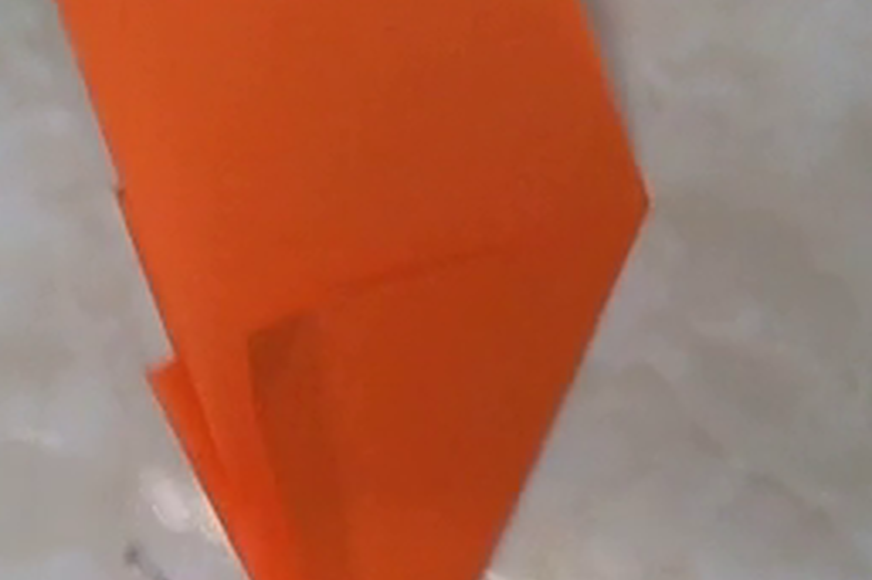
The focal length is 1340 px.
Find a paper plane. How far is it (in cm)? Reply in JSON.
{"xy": [354, 195], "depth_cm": 24.0}
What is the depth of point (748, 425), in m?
0.252
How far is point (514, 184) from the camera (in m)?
0.254
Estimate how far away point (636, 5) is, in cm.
27.5
